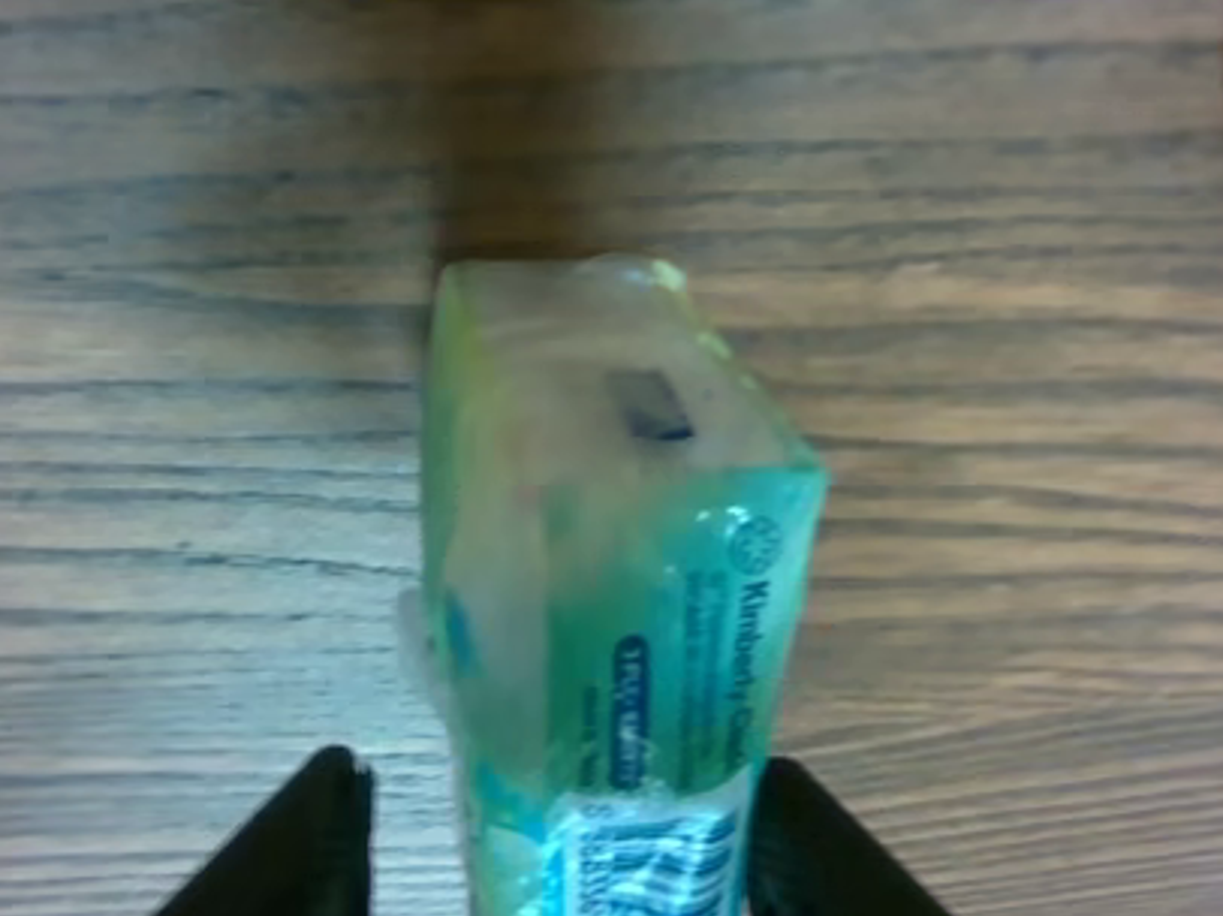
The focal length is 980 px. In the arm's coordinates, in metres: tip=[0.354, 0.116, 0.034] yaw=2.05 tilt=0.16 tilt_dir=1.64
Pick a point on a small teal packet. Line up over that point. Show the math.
Small teal packet: pixel (606, 763)
Where the gripper would land: (579, 802)
Error right in the image ≈ 0.000 m
Error up in the image ≈ 0.021 m
Image right, in the arm's axes = (cos(yaw), sin(yaw)) = (cos(2.05), sin(2.05)) = (-0.461, 0.887)
Image up, in the arm's axes = (-sin(yaw), cos(yaw)) = (-0.887, -0.461)
Move = error right · image right + error up · image up = 0.000 · (-0.461, 0.887) + 0.021 · (-0.887, -0.461) = (-0.019, -0.010) m
Goal = tip + move = (0.354, 0.116) + (-0.019, -0.010) = (0.335, 0.106) m
Distance to move = √((-0.019)² + (-0.010)²) = 0.021 m
Already lined up (within 0.02 m)? 0.021 ≥ 0.02, so no
